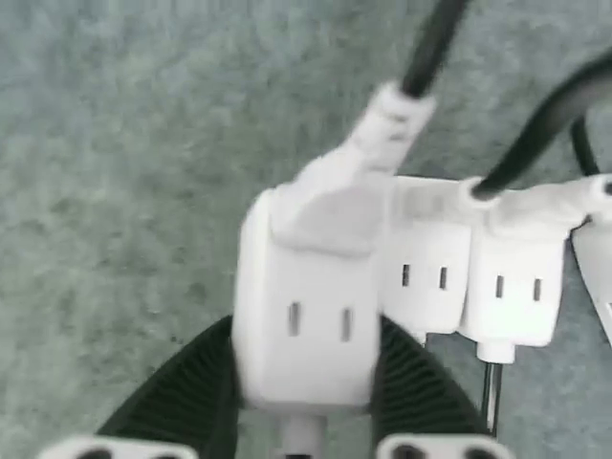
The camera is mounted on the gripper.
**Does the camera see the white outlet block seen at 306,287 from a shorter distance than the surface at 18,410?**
yes

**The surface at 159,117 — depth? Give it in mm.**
~151 millimeters

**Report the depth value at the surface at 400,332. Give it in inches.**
~4.2 inches

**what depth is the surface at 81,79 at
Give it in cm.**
~15.1 centimeters

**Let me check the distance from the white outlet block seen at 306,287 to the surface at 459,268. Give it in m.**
~0.059 meters

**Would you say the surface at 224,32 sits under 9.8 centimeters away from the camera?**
no

